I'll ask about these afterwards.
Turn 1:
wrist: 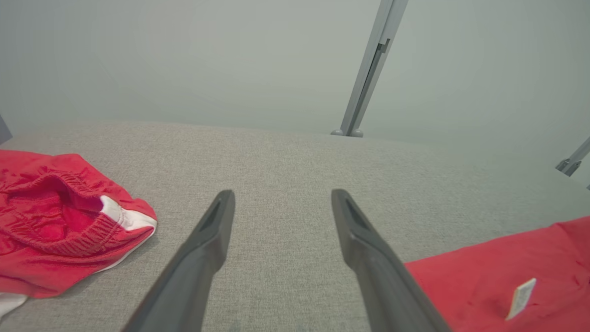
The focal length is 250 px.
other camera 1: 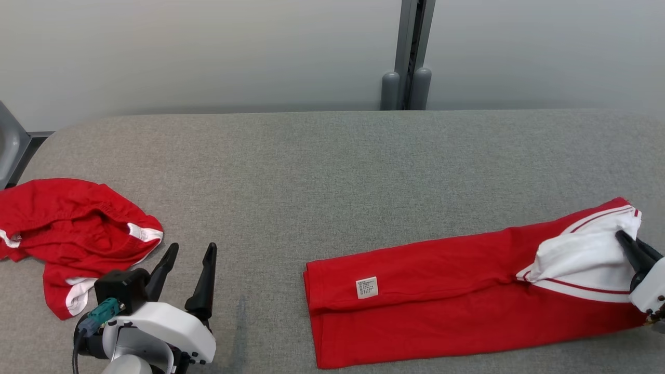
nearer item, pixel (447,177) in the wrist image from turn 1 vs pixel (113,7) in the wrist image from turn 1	pixel (447,177) in the wrist image from turn 1
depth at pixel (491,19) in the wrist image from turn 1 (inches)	25.4
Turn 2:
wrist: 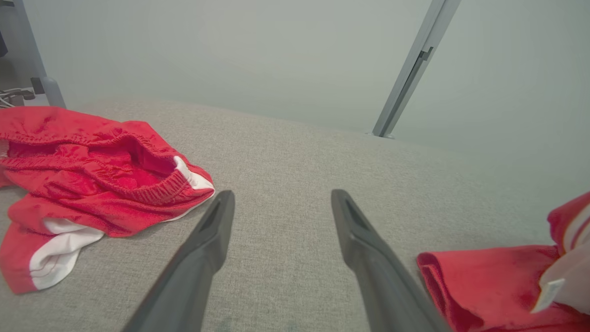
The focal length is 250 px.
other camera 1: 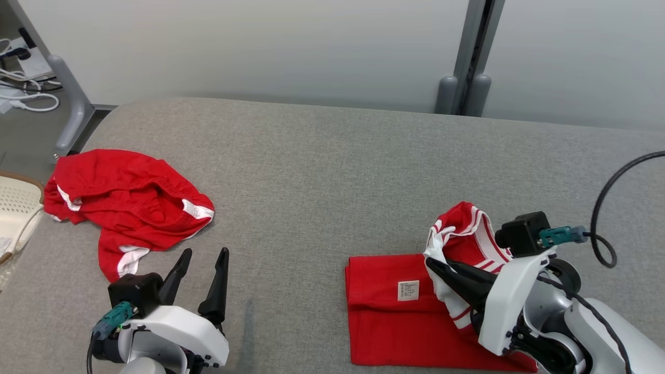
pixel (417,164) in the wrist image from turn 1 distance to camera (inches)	16.1
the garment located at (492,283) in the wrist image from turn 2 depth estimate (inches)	8.2
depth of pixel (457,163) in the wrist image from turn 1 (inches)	17.6
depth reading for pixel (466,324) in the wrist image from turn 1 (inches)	7.6
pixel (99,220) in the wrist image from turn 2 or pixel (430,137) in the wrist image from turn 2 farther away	pixel (430,137) in the wrist image from turn 2
